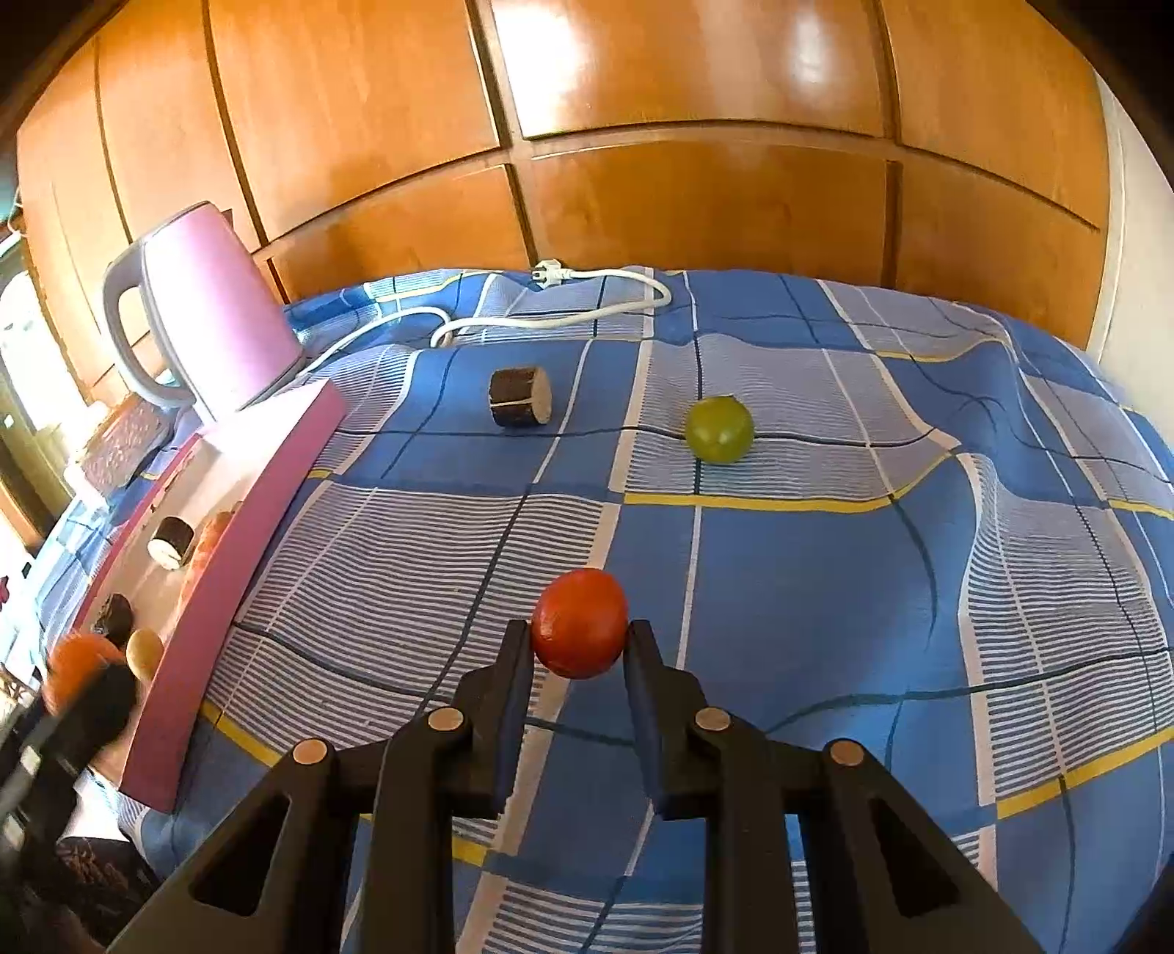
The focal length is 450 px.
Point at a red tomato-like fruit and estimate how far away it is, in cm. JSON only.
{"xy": [579, 623], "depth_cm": 10.9}
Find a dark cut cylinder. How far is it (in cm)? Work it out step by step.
Location: (519, 396)
Edge pixels: (518, 367), (521, 427)
Span in the image = √((521 − 518)² + (427 − 367)²) = 60 px
Actual span ≈ 3.4 cm
Distance from the camera = focal length × actual span / span in the image = 450 × 3.4 / 60 = 25.5 cm
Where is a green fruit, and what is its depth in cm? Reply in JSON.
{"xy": [720, 430], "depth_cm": 19.6}
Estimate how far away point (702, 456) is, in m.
0.206
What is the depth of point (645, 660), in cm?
10.1
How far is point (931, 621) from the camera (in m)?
0.123
